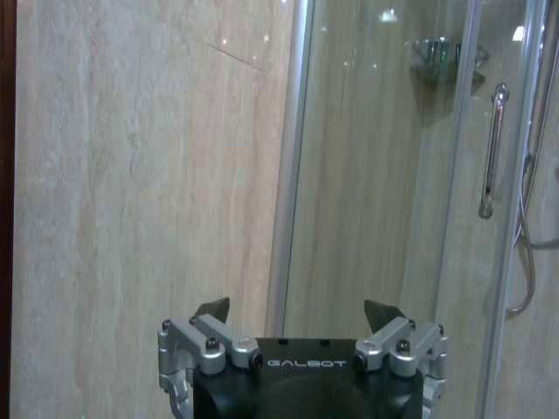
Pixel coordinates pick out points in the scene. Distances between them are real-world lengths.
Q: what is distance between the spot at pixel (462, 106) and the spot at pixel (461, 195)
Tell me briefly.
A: roughly 0.11 metres
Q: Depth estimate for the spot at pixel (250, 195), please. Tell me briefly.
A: Looks like 0.65 metres.
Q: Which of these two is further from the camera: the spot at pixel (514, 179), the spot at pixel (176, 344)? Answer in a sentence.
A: The more distant is the spot at pixel (514, 179).
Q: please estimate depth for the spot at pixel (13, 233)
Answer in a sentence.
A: I'd say 0.39 metres.
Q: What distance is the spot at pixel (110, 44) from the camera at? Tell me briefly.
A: Around 0.45 metres.
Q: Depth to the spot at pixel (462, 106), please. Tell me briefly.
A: Approximately 0.46 metres.
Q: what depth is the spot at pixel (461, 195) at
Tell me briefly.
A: Looks like 0.46 metres.
